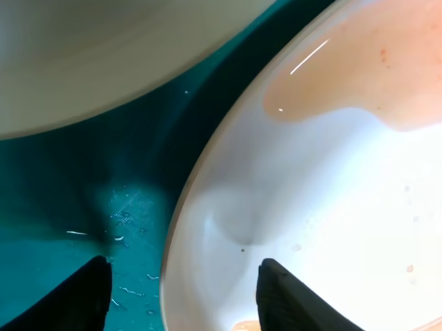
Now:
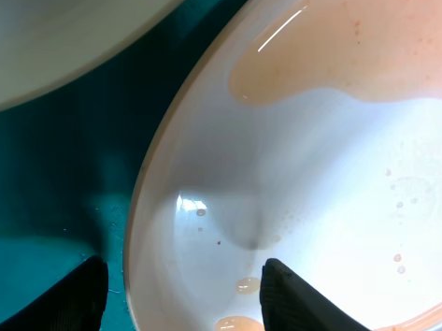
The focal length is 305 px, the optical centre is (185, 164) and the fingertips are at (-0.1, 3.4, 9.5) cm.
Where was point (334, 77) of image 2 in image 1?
[363, 97]
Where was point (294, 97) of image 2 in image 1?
[326, 115]
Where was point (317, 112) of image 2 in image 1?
[342, 130]
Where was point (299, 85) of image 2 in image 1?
[330, 103]
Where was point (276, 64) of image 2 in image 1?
[307, 84]
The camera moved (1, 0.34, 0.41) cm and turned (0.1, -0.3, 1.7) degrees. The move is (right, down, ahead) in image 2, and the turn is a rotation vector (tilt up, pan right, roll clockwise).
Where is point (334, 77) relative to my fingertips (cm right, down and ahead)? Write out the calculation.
Same point in image 1: (363, 97)
Lens distortion: small
Corrected for the turn = (363, 97) rotated by (-0.1, 0.3, -1.7) degrees = (363, 92)
Shift in x = 363 - 334 = 29 px
Pixels from centre = 363 - 185 = 178 px
Depth = (focal length * move right - pixels from centre * move ahead) / shift = (305 * 1 - 178 * 0.41) / 29 = (305 - 72.98) / 29 = 232.02 / 29 = 8.0 cm
Right of the camera = (x - centre x) * depth / focal length = (334 - 185) * 8.0 / 305 = 3.9 cm
Down from the camera = (y - centre y) * depth / focal length = (77 - 164) * 8.0 / 305 = -2.3 cm
From the fingertips = (right, down, depth) - fingertips = (3.9, -2.3, 8.0) - (-0.1, 3.4, 9.5) = (4.0, -5.7, -1.5) cm
Is that point where the fingertips would close? no
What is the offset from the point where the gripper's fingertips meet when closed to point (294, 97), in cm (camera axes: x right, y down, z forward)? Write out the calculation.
Same point in image 1: (326, 115)
Lens distortion: small
Corrected for the turn = (326, 115) rotated by (-0.1, 0.3, -1.7) degrees = (326, 111)
Shift in x = 326 - 294 = 32 px
Pixels from centre = 326 - 185 = 141 px
Depth = (focal length * move right - pixels from centre * move ahead) / shift = (305 * 1 - 141 * 0.41) / 32 = (305 - 57.81) / 32 = 247.19 / 32 = 7.7 cm
Right of the camera = (x - centre x) * depth / focal length = (294 - 185) * 7.7 / 305 = 2.8 cm
Down from the camera = (y - centre y) * depth / focal length = (97 - 164) * 7.7 / 305 = -1.7 cm
From the fingertips = (right, down, depth) - fingertips = (2.8, -1.7, 7.7) - (-0.1, 3.4, 9.5) = (2.9, -5.1, -1.8) cm
Is that point where the fingertips would close? no
